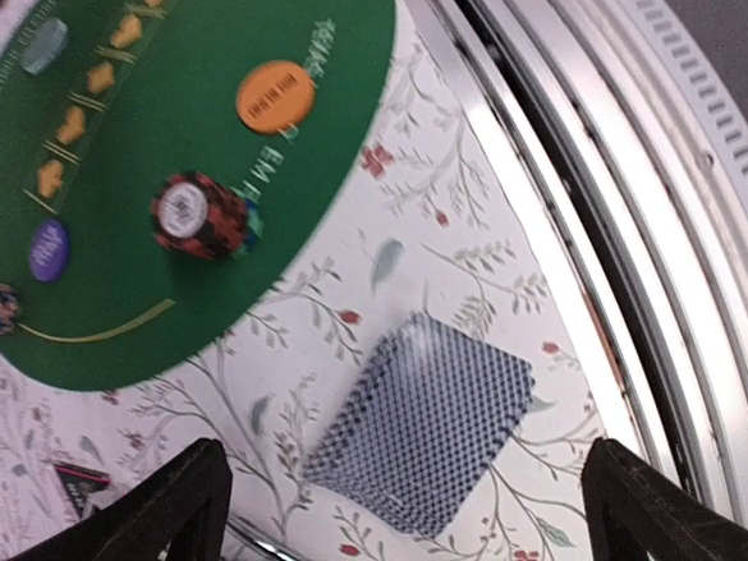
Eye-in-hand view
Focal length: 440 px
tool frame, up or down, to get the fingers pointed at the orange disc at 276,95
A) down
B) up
B
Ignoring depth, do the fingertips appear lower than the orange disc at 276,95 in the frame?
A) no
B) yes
B
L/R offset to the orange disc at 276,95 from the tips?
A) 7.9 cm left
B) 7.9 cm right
A
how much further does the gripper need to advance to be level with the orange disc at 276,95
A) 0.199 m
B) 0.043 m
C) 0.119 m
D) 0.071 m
A
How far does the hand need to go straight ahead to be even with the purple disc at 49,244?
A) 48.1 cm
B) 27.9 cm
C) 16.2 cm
C
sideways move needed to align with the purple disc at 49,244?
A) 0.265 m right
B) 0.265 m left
B
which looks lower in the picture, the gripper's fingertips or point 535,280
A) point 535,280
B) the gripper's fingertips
B
